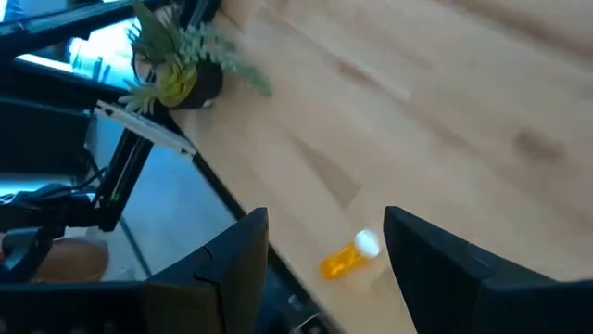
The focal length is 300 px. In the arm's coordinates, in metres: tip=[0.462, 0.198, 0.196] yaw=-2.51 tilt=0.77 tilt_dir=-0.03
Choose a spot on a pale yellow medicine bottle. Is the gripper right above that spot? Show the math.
Pale yellow medicine bottle: at (361, 250)
Spot straight below the gripper: (450, 203)
Error right in the image ≈ -0.073 m
Error up in the image ≈ -0.046 m
Image right, in the arm's axes = (cos(yaw), sin(yaw)) = (cos(-2.51), sin(-2.51)) = (-0.807, -0.590)
Image up, in the arm's axes = (-sin(yaw), cos(yaw)) = (0.590, -0.807)
Move = error right × image right + error up × image up = -0.073 × (-0.807, -0.590) + (-0.046) × (0.590, -0.807) = (0.032, 0.080) m
Target = tip + move = (0.462, 0.198) + (0.032, 0.080) = (0.494, 0.278) m
Length of the move = √(0.032² + 0.080²) = 0.086 m
Lined up (within 0.02 m)? 0.086 ≥ 0.02, so no
